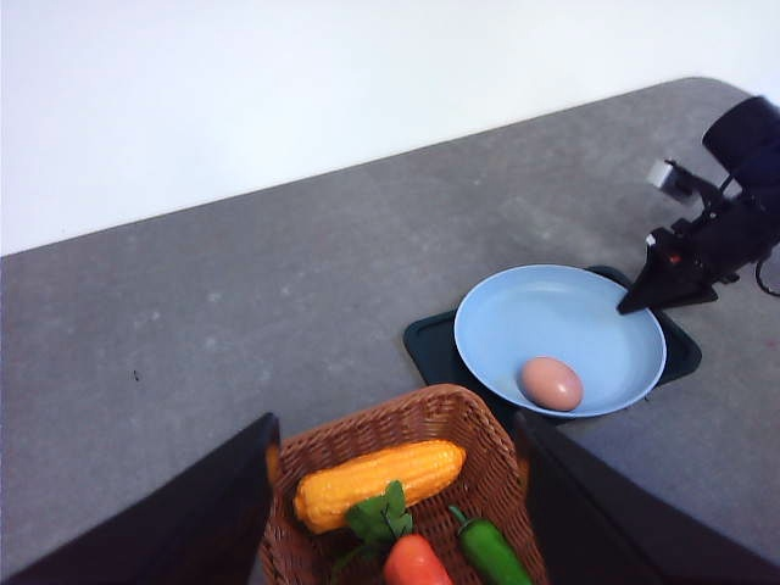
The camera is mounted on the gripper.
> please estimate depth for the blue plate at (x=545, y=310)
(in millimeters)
~625 mm
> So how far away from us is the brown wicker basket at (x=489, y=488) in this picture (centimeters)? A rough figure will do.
~44 cm
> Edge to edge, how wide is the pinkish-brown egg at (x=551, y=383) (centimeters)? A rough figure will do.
~5 cm
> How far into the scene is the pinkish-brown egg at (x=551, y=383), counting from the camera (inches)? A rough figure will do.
~20 in
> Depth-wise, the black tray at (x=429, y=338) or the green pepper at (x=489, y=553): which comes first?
the green pepper
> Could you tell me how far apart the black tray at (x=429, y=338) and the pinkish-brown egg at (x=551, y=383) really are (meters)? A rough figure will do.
~0.14 m
